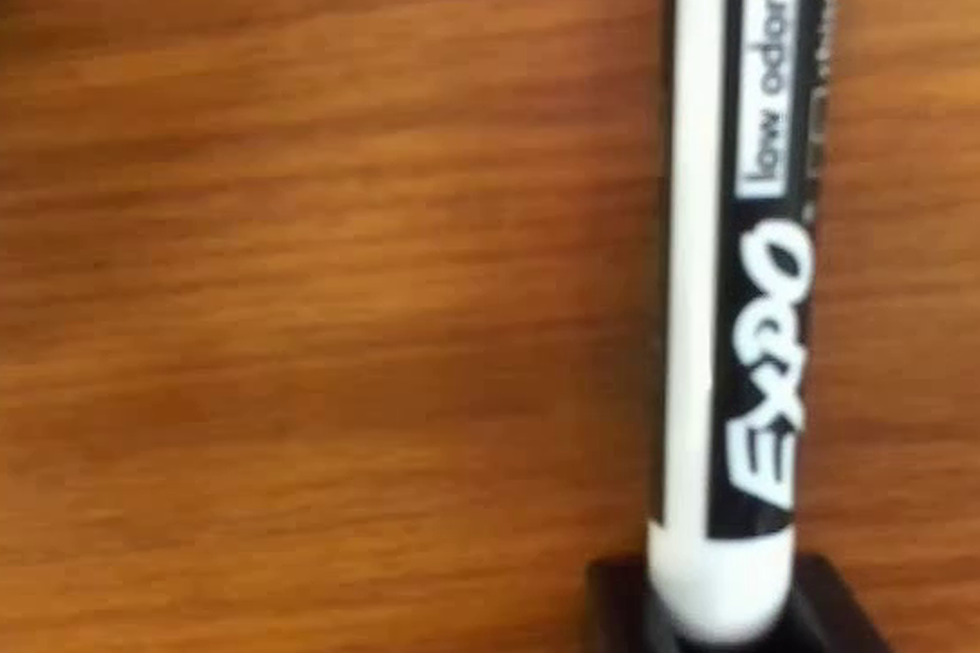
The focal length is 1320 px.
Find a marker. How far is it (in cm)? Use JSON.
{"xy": [735, 275], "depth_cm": 13.4}
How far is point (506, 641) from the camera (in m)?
0.182
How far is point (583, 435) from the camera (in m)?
0.170
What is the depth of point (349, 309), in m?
0.166
